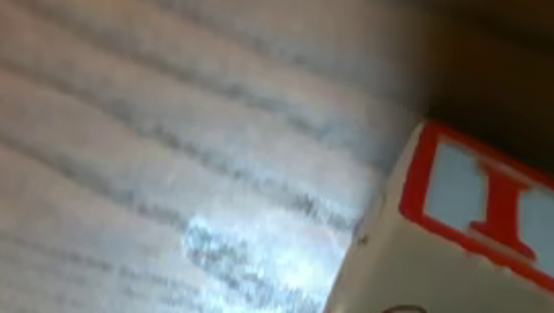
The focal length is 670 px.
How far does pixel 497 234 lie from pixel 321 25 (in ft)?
0.146

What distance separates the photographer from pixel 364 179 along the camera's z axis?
4.49 inches

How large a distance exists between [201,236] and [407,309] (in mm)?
52

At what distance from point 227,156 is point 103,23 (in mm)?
30

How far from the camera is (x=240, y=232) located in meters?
0.123

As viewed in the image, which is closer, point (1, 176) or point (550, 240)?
point (550, 240)

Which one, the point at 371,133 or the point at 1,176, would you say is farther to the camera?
the point at 1,176

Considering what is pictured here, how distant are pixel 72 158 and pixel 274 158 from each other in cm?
3.8

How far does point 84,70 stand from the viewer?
0.396 feet

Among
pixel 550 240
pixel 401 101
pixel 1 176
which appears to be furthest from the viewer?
pixel 1 176

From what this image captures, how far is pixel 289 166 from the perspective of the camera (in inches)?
4.61

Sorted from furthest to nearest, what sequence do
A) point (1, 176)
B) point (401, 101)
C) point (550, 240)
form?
1. point (1, 176)
2. point (401, 101)
3. point (550, 240)

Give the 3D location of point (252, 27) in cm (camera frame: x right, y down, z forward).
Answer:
(-0.4, -2.1, 11.1)

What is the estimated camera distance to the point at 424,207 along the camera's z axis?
84mm

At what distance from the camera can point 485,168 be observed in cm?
9.8

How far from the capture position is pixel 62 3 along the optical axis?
11.8 centimetres

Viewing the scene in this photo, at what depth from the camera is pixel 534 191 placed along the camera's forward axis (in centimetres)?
9.8

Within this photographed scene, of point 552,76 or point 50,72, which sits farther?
point 50,72

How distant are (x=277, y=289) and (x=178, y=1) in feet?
0.178

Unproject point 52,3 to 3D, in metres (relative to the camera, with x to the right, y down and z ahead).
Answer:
(-0.037, -0.026, 0.118)

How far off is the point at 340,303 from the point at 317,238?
3.2 centimetres

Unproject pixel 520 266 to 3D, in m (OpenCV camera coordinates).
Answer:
(0.031, 0.014, 0.081)

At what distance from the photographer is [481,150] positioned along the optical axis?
10.3 centimetres
